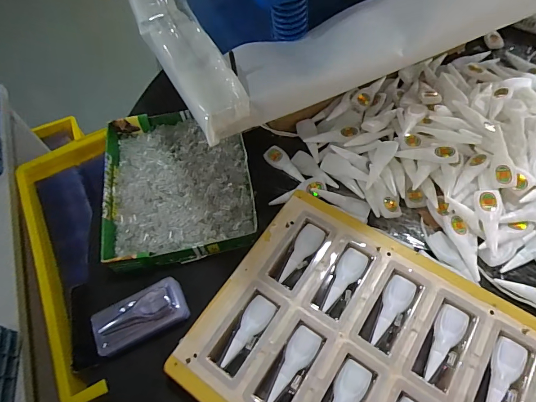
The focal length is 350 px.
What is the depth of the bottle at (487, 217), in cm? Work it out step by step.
Edges: (483, 189), (496, 252)
Real size ≈ 8.2 cm
Apparent size = √((496 − 483)² + (252 − 189)²) = 64 px
Distance = focal length × real size ÷ apparent size = 350 × 8.2 ÷ 64 = 44.8 cm
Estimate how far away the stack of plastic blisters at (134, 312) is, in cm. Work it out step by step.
Edges: (94, 339), (183, 294)
Real size ≈ 12.4 cm
Apparent size = √((183 − 94)² + (339 − 294)²) = 100 px
Distance = focal length × real size ÷ apparent size = 350 × 12.4 ÷ 100 = 43.4 cm
